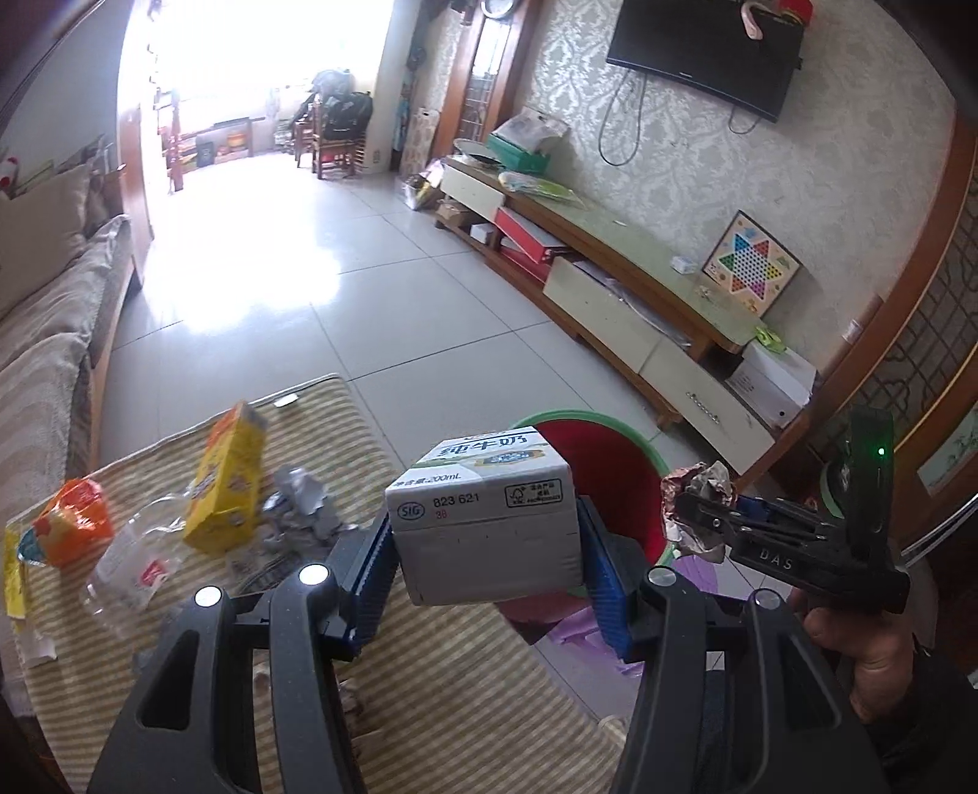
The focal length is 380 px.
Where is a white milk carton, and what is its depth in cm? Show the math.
Pixel: (483, 513)
Opposite edges: (393, 534), (575, 503)
Size in the image = √((575 − 393)² + (534 − 503)²) = 185 px
True size ≈ 4.8 cm
Depth = focal length × true size / size in the image = 380 × 4.8 / 185 = 9.9 cm
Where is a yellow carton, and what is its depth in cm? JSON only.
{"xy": [225, 486], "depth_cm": 21.6}
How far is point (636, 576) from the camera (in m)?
0.076
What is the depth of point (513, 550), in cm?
9.1
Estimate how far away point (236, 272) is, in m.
1.259
